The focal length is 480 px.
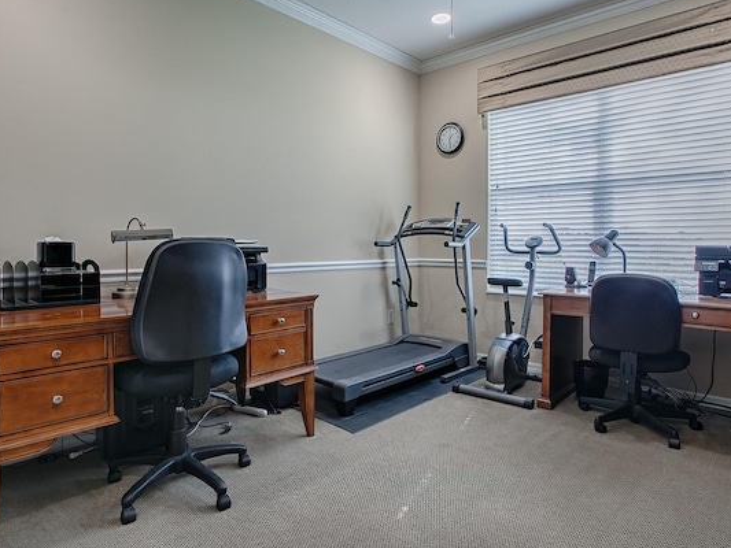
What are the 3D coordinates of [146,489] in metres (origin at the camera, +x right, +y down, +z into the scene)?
(-0.92, 0.90, 2.00)

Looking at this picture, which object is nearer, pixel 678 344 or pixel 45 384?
pixel 45 384

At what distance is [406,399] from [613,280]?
5.05ft

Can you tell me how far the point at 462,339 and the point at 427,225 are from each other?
4.15 feet

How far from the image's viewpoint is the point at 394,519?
1.95 meters

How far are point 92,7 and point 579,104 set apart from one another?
344 cm

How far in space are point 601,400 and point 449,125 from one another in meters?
2.73

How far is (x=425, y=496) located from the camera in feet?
7.00

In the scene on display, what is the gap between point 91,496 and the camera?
6.88ft

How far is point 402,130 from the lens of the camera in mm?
4659

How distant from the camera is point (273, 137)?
350 centimetres

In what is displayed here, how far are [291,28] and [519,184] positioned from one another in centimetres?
227

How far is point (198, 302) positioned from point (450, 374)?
2471 mm

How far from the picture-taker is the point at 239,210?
331 centimetres

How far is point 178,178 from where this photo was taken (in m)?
2.95

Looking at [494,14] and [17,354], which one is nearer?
[17,354]

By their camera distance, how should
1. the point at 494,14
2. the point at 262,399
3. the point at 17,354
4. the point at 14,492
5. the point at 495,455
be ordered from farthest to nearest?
the point at 494,14 > the point at 262,399 > the point at 495,455 > the point at 14,492 > the point at 17,354

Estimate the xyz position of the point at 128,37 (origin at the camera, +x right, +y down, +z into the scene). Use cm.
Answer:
(-136, -136, 269)

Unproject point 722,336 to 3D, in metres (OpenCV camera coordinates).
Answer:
(2.34, 0.41, 3.29)

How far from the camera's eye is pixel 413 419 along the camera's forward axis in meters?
3.05

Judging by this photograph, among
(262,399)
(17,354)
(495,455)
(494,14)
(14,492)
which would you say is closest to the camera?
(17,354)

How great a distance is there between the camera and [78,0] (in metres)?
2.49

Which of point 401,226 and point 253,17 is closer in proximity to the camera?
point 253,17
